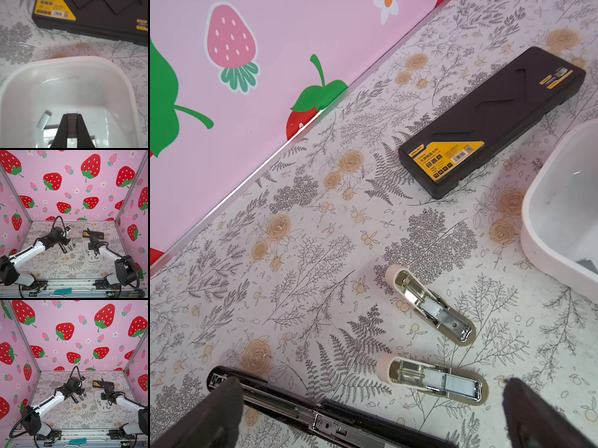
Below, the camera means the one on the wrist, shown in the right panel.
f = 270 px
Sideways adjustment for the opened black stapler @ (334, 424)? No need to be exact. 4 cm to the left, roughly.
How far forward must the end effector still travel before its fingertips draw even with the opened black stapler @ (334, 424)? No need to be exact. Approximately 10 cm.
